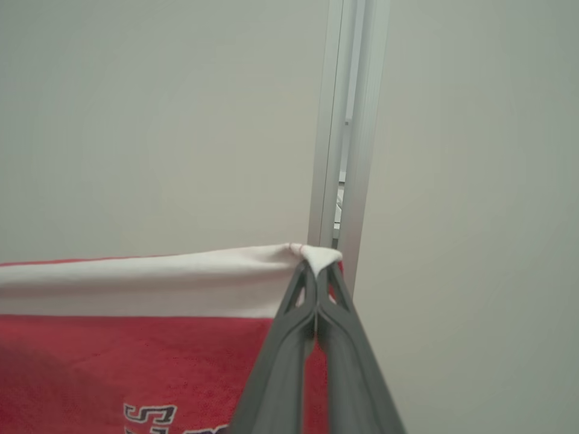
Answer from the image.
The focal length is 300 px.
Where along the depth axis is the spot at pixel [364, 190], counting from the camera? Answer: About 37.5 centimeters
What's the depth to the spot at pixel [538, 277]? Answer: About 31.5 centimeters
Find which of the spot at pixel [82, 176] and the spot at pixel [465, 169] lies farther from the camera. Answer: The spot at pixel [82, 176]
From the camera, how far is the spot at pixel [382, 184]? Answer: About 37.3 centimeters
